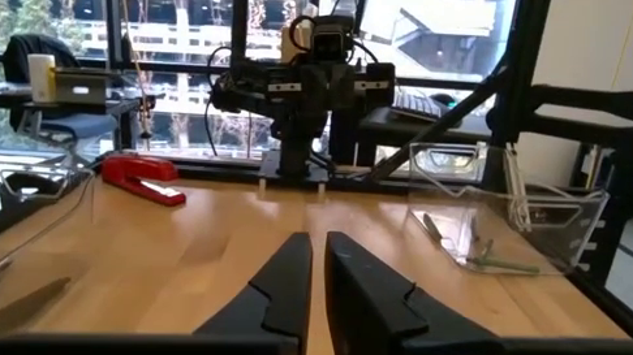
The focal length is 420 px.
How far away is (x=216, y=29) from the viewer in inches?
117.63

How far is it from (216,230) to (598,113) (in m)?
0.666

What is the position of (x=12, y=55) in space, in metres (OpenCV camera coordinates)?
(-1.867, -0.752, 2.425)

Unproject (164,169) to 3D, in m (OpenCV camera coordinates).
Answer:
(-0.238, -0.012, 0.642)

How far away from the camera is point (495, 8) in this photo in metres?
2.974

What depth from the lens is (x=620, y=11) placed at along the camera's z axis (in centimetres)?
254.1

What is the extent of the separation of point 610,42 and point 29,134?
3.793 meters

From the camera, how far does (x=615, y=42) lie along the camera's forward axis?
2.584 meters

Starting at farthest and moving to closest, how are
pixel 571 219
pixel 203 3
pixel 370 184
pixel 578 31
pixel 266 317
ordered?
pixel 203 3 → pixel 578 31 → pixel 370 184 → pixel 571 219 → pixel 266 317

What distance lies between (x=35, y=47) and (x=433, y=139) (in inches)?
108.45

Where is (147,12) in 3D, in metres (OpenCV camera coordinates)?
(-1.219, -1.192, 2.946)

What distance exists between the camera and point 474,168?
0.783 m

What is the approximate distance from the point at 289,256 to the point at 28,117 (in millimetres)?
3264

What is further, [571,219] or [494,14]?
[494,14]

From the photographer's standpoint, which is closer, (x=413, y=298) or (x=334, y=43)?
(x=413, y=298)

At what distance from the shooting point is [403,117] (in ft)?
3.662

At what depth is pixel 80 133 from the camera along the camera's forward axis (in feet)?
9.469

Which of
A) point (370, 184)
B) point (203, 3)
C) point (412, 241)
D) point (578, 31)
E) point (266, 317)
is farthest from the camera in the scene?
point (203, 3)

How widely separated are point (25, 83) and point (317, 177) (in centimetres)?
242.9

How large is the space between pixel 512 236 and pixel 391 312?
0.556 m

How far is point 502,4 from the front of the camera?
2.964 metres

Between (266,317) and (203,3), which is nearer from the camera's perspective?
(266,317)

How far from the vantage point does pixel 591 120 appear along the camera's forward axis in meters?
0.763
